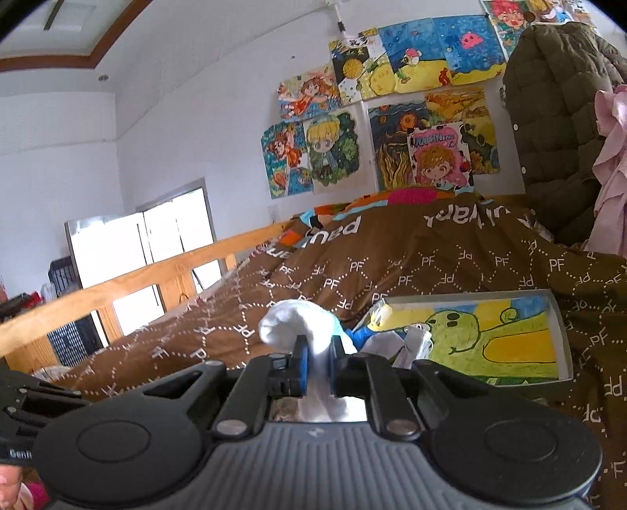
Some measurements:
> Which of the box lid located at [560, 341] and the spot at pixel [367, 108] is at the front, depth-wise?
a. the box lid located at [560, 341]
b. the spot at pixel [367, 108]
a. the box lid located at [560, 341]
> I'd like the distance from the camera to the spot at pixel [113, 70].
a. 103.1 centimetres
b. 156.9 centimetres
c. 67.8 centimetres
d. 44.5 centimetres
b. 156.9 centimetres
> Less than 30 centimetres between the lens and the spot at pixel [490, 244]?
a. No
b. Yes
a. No
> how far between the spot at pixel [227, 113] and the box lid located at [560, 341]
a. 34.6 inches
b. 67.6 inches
b. 67.6 inches
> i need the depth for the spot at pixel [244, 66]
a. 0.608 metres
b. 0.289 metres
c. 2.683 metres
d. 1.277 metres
d. 1.277 metres
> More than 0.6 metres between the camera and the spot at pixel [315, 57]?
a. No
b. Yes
b. Yes
